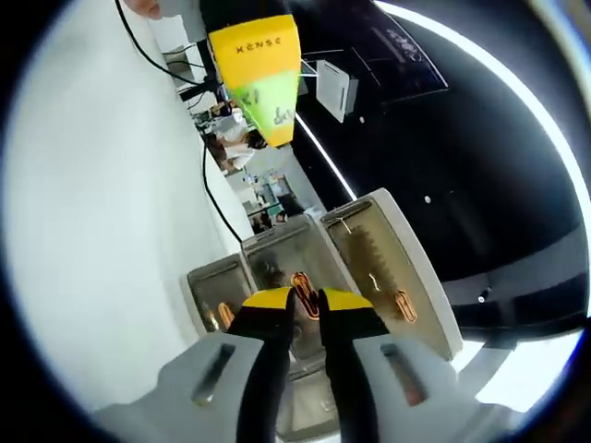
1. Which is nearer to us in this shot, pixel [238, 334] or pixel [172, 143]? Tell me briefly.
Of pixel [238, 334] and pixel [172, 143], the shallower in depth is pixel [238, 334].
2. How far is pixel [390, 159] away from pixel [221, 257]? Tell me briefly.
The distance separating pixel [390, 159] and pixel [221, 257] is roughly 312.6 centimetres.
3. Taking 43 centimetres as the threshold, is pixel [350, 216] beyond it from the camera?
no
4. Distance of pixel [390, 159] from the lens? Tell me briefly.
Measured from the camera, pixel [390, 159] is 289.4 centimetres away.
